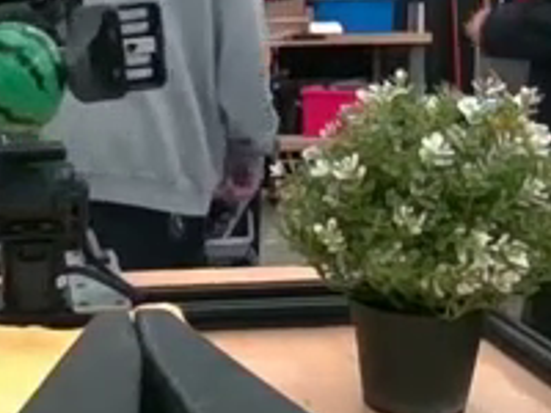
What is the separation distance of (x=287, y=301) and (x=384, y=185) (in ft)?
0.86

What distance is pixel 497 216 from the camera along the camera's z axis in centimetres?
54.8

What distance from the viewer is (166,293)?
2.594ft

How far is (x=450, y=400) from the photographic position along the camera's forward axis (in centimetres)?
61.3

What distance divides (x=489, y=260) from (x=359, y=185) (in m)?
0.08

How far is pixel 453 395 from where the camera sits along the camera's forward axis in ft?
2.01

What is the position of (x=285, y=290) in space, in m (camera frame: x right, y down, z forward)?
(0.004, 0.074, 0.818)

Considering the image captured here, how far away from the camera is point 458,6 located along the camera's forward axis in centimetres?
388.0

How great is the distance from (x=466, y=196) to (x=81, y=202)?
0.31 meters

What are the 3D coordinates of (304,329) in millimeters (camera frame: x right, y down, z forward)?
(20, 101, 771)

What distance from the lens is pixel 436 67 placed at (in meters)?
3.88

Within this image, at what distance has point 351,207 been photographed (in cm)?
56.0

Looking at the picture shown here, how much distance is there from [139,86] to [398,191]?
16.9 cm

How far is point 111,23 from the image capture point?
1.767 ft

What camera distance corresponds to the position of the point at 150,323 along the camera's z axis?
0.331 ft

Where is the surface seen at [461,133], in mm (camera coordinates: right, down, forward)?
(103, -43, 564)
